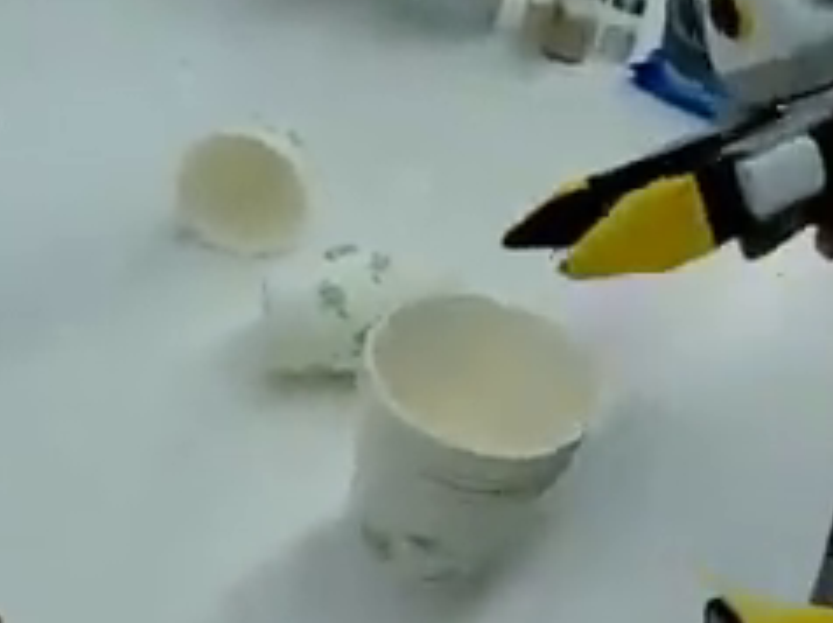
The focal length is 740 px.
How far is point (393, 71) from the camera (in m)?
0.69
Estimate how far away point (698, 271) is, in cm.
48.8
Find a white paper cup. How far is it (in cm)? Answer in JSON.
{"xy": [481, 393], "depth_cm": 24.5}
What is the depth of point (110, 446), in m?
0.30
